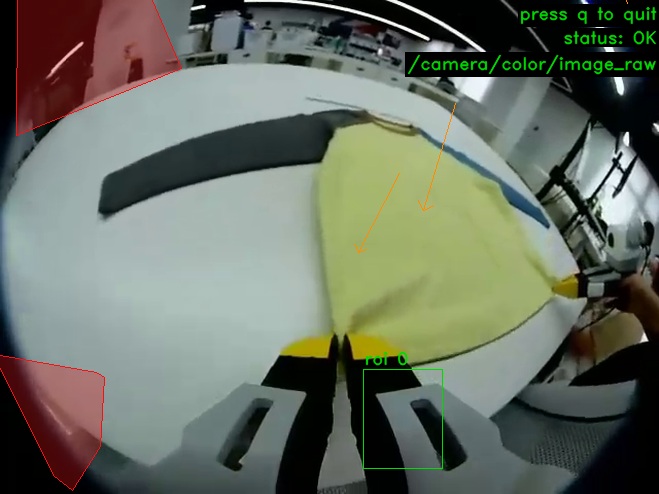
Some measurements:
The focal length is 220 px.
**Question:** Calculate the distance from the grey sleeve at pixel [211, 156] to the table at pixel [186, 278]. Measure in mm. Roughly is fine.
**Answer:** Roughly 152 mm.

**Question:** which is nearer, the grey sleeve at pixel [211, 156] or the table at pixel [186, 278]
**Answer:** The table.

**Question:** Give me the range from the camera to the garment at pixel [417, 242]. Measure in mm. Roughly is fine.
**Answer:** Roughly 194 mm.

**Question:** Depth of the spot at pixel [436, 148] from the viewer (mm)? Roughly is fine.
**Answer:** Roughly 378 mm.

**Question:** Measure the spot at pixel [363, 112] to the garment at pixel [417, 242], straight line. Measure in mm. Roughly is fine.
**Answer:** Roughly 316 mm.

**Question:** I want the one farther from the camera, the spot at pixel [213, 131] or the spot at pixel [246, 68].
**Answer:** The spot at pixel [246, 68].

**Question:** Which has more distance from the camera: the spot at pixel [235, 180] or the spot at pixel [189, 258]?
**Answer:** The spot at pixel [235, 180].

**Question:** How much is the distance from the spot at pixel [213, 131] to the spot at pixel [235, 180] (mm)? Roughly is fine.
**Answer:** Roughly 126 mm.

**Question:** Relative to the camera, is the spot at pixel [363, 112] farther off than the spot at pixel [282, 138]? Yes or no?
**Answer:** Yes.

